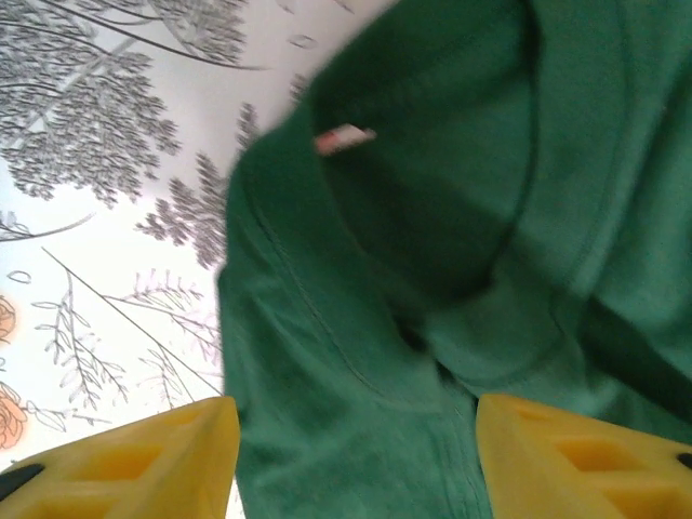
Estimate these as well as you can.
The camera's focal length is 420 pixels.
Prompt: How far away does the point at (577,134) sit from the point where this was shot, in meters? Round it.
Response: The depth is 0.13 m.

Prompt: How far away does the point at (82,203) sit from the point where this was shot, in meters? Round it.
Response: The depth is 0.13 m.

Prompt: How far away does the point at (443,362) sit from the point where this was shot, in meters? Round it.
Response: The depth is 0.12 m.

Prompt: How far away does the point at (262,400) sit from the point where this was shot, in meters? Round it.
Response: The depth is 0.14 m.

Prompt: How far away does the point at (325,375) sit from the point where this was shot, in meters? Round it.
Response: The depth is 0.13 m.

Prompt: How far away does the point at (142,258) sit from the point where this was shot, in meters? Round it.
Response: The depth is 0.14 m.

